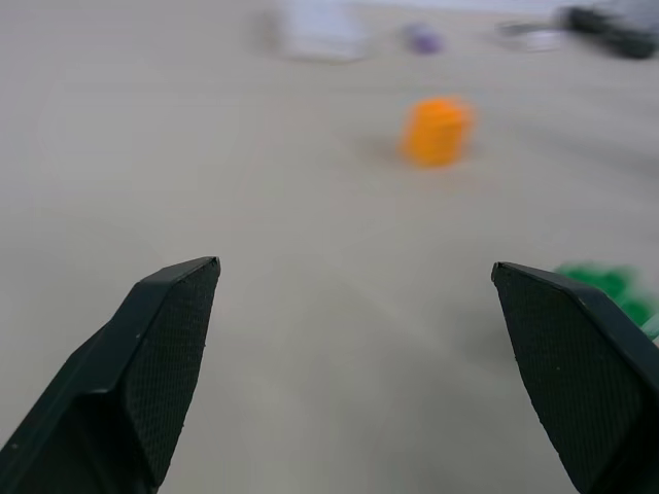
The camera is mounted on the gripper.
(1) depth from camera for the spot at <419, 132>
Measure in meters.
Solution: Roughly 0.286 m from the viewpoint.
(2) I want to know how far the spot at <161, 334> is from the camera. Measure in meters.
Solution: It's roughly 0.067 m from the lens.
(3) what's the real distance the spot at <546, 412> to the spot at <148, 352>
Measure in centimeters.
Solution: Roughly 7.3 cm in a straight line.
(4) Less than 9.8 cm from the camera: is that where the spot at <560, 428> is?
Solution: yes
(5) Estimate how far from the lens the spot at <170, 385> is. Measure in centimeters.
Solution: The camera is 7.1 cm from the spot at <170, 385>.
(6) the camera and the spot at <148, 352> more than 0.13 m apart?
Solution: no
